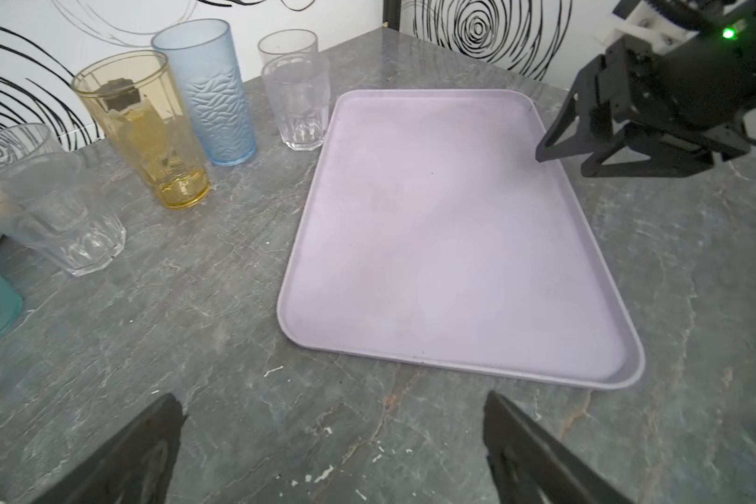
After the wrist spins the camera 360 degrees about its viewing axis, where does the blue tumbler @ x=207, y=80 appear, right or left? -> Left.
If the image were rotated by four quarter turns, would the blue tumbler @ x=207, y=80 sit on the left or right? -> Left.
